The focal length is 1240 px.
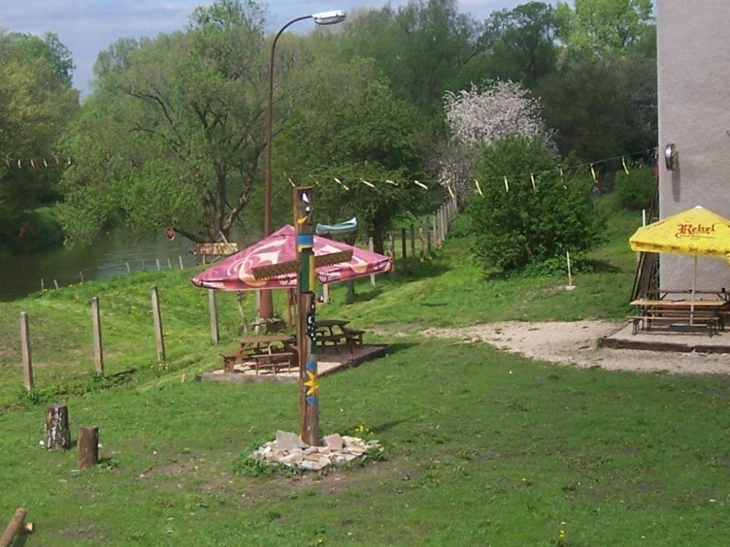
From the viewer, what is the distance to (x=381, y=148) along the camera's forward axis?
4336 cm

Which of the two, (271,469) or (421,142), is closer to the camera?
(271,469)

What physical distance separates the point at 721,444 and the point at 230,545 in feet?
20.5

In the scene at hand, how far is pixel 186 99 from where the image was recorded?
53.5 m

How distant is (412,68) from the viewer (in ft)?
242

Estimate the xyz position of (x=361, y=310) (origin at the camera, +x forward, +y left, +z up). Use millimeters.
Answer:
(33066, 85, -982)

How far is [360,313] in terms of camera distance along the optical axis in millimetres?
32411

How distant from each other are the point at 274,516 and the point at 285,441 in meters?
2.36

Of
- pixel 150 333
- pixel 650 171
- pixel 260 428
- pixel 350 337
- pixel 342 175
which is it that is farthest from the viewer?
pixel 650 171

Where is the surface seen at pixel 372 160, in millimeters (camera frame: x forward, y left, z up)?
(43128, -275, 3929)

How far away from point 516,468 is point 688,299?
41.1 feet

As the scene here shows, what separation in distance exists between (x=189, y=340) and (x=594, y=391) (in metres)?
13.2

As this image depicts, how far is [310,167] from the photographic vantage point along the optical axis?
42.9m

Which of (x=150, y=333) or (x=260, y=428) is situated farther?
(x=150, y=333)

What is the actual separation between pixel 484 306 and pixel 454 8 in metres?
51.2

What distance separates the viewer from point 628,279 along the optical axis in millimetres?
31229

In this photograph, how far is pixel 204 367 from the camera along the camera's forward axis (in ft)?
76.9

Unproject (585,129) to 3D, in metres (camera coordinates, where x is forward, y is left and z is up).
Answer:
(64.77, -11.50, 7.52)

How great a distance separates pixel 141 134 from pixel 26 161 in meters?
11.4

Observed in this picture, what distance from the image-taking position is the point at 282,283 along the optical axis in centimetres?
2071

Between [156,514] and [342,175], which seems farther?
[342,175]

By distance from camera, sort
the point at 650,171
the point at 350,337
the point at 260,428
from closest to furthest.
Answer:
the point at 260,428 → the point at 350,337 → the point at 650,171

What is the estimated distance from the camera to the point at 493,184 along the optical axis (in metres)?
34.6
